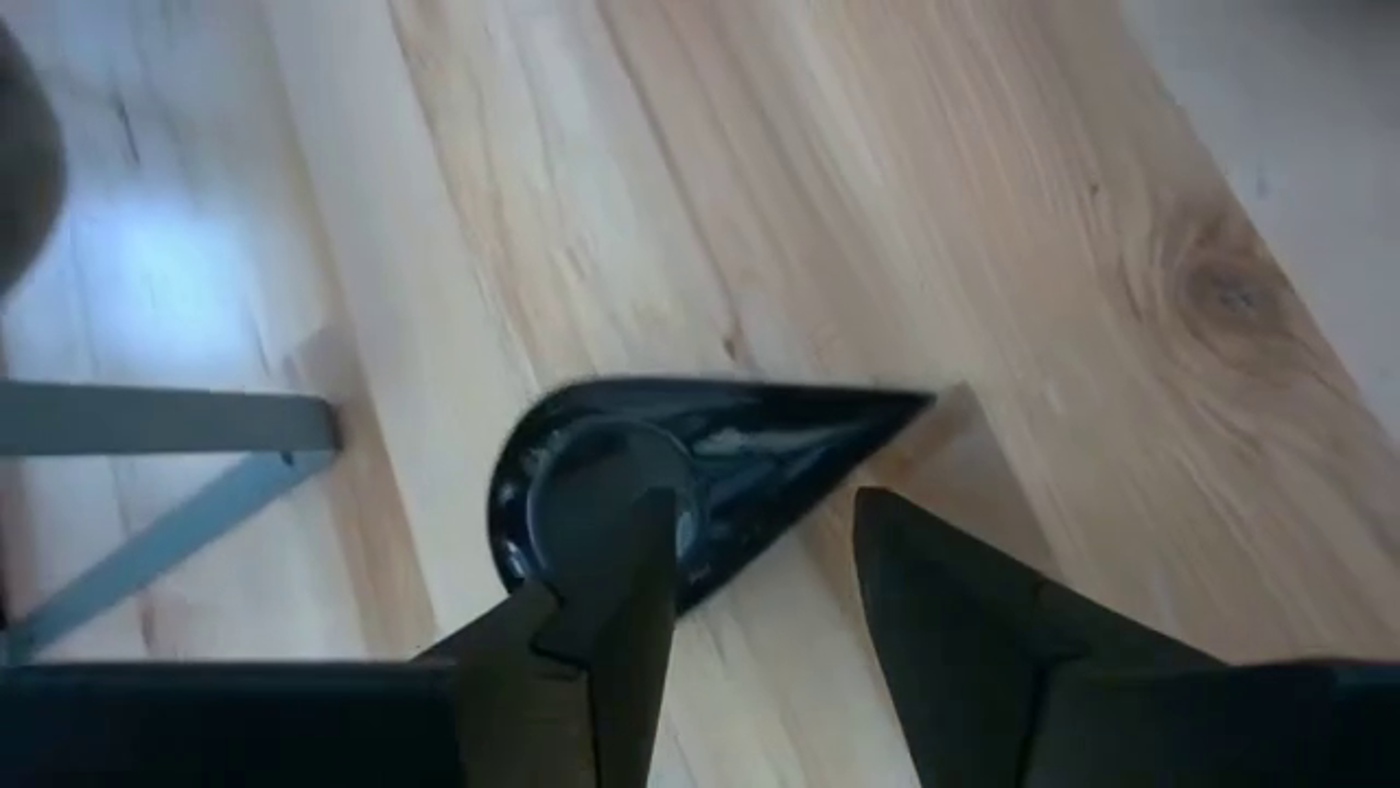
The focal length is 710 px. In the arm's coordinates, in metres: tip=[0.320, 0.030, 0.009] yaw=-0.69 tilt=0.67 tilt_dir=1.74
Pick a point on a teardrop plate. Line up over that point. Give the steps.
Teardrop plate: pixel (698, 487)
Spot straight below the gripper: (798, 519)
Gap right in the image ≈ -0.016 m
Gap up in the image ≈ 0.005 m
Image right, in the arm's axes = (cos(yaw), sin(yaw)) = (cos(-0.69), sin(-0.69)) = (0.771, -0.637)
Image up, in the arm's axes = (-sin(yaw), cos(yaw)) = (0.637, 0.771)
Move = gap right · image right + gap up · image up = -0.016 · (0.771, -0.637) + 0.005 · (0.637, 0.771) = (-0.009, 0.014) m
New position = tip + move = (0.320, 0.030) + (-0.009, 0.014) = (0.311, 0.044) m
Length of the move = √((-0.009)² + 0.014²) = 0.017 m
Lined up before moving (within 0.02 m)? 0.017 < 0.02, so yes
